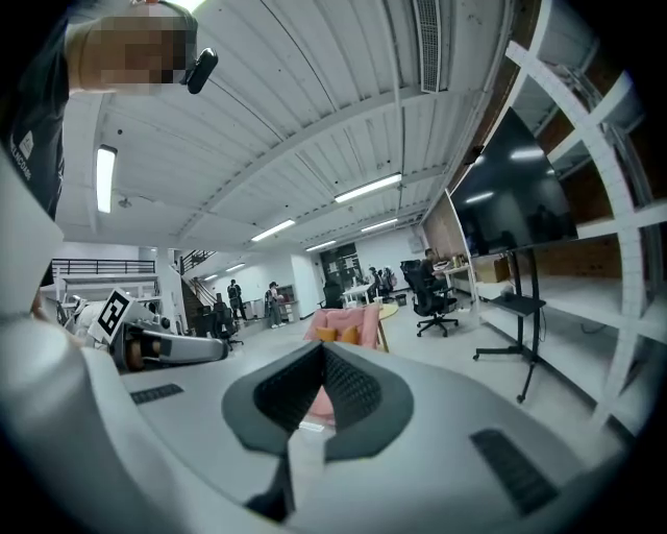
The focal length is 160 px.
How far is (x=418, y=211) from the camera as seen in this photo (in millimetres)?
4645

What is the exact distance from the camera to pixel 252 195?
8.466ft

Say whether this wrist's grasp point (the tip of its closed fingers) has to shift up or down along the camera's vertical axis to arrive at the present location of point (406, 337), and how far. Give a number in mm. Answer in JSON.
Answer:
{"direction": "down", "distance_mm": 1037}

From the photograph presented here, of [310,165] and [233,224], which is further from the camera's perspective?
[233,224]

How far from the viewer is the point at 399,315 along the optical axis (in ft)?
11.066

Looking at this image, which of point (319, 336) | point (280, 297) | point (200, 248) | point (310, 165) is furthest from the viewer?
point (280, 297)

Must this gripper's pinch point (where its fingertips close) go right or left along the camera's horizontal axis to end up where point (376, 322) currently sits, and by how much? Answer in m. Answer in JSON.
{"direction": "right", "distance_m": 0.365}

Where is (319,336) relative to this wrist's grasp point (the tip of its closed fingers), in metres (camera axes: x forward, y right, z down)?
(1.122, -0.052, 0.513)

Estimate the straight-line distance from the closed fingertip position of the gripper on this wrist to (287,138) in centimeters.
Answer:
231.6

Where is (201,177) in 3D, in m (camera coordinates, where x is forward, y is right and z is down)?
(1.760, -1.825, -1.308)

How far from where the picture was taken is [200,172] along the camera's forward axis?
65.43 inches

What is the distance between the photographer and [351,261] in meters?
4.939

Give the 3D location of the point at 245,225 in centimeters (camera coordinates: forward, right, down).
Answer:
(351.1, -196.3, -100.3)

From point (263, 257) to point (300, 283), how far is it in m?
1.482

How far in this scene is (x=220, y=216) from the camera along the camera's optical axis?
2762 mm

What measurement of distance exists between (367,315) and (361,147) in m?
2.357

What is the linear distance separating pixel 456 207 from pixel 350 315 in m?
1.562

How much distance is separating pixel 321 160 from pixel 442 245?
14.214ft

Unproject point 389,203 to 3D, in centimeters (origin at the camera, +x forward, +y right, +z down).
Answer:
(431.1, 185.6, -187.9)

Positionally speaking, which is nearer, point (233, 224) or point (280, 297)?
point (233, 224)

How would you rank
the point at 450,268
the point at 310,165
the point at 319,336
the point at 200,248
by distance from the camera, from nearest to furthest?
the point at 319,336
the point at 310,165
the point at 450,268
the point at 200,248

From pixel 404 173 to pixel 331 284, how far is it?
3268 mm

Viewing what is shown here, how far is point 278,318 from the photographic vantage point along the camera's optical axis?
477.4cm

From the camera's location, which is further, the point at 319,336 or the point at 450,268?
the point at 450,268

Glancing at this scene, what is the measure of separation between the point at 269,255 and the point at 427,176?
476.1cm

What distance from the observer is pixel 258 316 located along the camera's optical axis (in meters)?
4.752

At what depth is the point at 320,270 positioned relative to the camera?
5.038 metres
